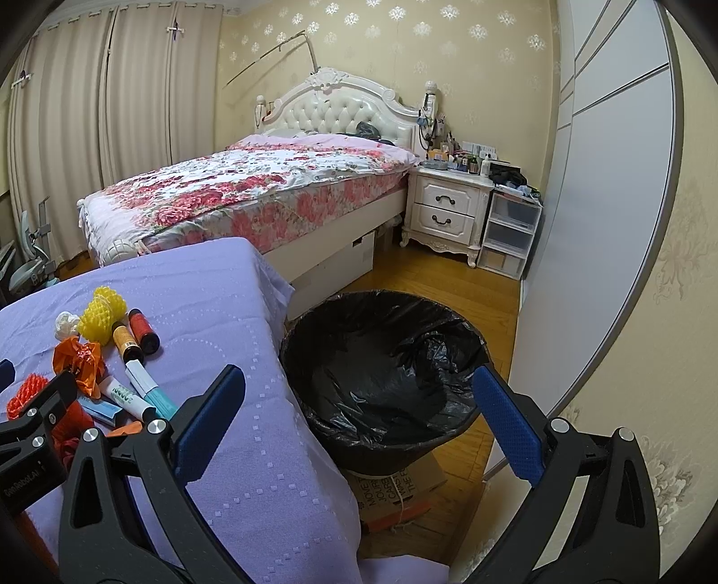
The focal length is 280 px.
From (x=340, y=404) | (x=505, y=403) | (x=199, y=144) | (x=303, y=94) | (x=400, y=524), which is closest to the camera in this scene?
(x=505, y=403)

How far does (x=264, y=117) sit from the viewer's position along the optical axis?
7.881 ft

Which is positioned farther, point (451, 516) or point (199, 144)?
point (199, 144)

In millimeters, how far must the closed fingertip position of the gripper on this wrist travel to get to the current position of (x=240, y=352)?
146

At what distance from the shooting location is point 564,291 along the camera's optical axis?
2.002ft

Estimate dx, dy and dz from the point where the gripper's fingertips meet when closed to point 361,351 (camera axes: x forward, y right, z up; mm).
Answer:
(317, 2, -64)

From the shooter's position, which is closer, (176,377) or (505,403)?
(505,403)

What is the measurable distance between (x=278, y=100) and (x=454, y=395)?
2.930 meters

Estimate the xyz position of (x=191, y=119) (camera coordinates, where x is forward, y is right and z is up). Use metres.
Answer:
(2.201, -1.852, 1.876)

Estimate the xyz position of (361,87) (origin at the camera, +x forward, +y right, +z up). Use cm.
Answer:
(179.6, 1.6, 162.5)

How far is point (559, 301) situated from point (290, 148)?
1833mm

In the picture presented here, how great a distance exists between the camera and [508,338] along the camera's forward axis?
116.8 cm

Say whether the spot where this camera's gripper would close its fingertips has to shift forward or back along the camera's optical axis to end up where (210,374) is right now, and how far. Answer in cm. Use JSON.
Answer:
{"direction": "forward", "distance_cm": 7.4}

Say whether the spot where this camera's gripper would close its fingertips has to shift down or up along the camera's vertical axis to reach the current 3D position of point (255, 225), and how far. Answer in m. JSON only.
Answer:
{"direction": "up", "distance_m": 0.235}

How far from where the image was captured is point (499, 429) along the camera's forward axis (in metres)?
0.082

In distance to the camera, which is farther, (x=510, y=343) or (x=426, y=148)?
(x=426, y=148)

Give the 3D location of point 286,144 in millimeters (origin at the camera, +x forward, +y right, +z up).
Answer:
(1889, -570, 1131)

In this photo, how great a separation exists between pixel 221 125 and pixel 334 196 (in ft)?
8.774

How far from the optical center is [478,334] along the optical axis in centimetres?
36.5

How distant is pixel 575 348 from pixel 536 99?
1.852 metres

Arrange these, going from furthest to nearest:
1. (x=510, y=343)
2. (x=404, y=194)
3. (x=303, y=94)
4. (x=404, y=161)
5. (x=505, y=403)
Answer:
(x=303, y=94) → (x=404, y=194) → (x=404, y=161) → (x=510, y=343) → (x=505, y=403)

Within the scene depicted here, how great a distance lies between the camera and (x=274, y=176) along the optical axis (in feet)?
2.925

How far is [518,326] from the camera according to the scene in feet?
3.913

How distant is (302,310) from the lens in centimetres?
124.9

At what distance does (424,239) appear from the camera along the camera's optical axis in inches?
70.74

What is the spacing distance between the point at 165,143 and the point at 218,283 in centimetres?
297.5
